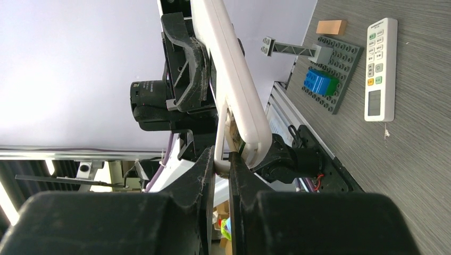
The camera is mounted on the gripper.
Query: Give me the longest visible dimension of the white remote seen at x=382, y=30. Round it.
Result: It's about 15 cm long.
